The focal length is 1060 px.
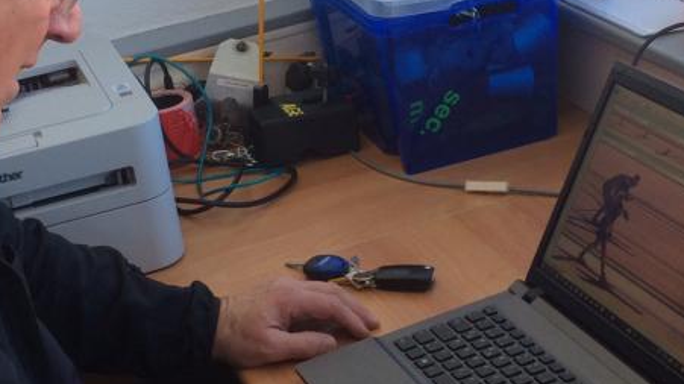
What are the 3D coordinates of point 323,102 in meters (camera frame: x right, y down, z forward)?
(-0.03, -0.13, 1.50)

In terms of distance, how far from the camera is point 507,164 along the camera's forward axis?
1.45 meters

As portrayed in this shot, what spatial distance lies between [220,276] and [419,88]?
39cm

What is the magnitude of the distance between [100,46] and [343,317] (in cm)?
53

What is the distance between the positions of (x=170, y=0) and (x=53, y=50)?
267mm

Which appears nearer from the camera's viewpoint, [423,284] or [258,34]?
[423,284]

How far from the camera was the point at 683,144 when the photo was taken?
98 cm

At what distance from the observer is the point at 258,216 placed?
137cm

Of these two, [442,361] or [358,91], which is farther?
[358,91]

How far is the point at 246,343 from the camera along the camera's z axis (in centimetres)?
110

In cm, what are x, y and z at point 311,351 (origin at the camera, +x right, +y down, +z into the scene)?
(-3, 16, 109)

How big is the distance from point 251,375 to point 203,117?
56 centimetres

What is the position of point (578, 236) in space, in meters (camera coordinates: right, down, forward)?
(0.24, 0.04, 1.10)

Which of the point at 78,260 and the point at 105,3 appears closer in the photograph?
the point at 78,260

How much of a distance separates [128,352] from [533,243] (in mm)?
487

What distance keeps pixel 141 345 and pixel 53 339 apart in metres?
0.12

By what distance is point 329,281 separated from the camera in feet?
4.02

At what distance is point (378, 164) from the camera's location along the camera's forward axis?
1476 mm

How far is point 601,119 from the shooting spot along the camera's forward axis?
1075mm

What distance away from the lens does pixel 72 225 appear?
122 cm

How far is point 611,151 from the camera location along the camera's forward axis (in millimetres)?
1062
